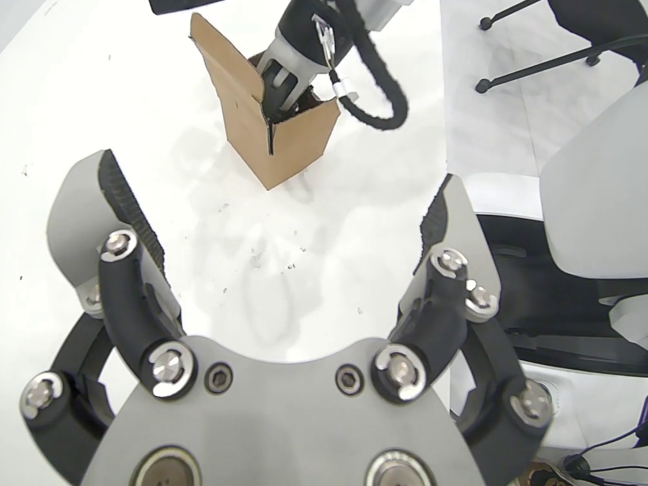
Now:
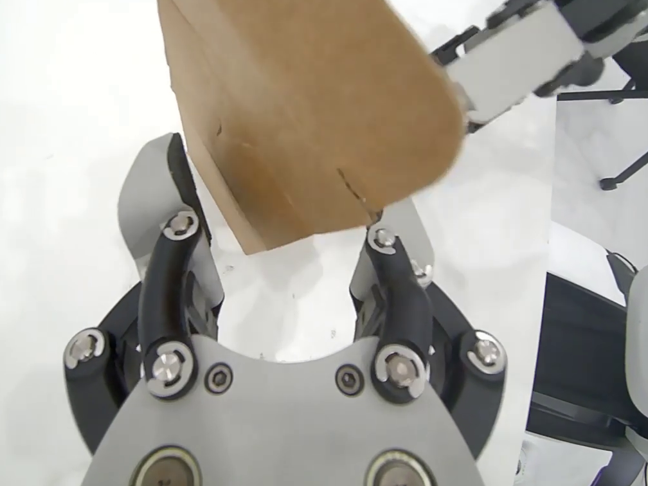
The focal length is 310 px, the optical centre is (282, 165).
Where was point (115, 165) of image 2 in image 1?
[153, 161]
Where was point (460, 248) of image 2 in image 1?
[376, 173]
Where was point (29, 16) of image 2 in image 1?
[92, 93]
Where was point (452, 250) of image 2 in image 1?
[370, 175]
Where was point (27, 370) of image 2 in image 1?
hidden
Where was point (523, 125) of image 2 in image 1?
[416, 90]
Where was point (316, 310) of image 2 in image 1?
[282, 221]
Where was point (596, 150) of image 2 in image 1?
[586, 111]
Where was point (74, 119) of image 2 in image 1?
[127, 142]
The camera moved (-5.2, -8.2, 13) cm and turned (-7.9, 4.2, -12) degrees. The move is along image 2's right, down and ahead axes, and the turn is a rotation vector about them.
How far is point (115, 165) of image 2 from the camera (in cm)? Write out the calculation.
In image 1: (153, 161)
Lens distortion: small
Without the rotation = (153, 161) rotated by (7.9, -4.2, 12) degrees = (131, 87)
Shift in y = 87 - 165 = -78 px
Pixels from centre = 87 - 165 = -78 px
Depth = (focal length * move down - pixels from centre * move ahead) / shift = (310 * (-8.2) - (-78) * 13) / (-78) = (-2542 - (-1014)) / (-78) = -1528 / (-78) = 19.6 cm
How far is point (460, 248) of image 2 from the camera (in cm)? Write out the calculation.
In image 1: (376, 173)
Lens distortion: small
Without the rotation = (376, 173) rotated by (7.9, -4.2, 12) degrees = (353, 147)
Shift in x = 353 - 460 = -107 px
Pixels from centre = 353 - 282 = 71 px
Depth = (focal length * move right - pixels from centre * move ahead) / shift = (310 * (-5.2) - 71 * 13) / (-107) = (-1612 - 923) / (-107) = -2535 / (-107) = 23.7 cm
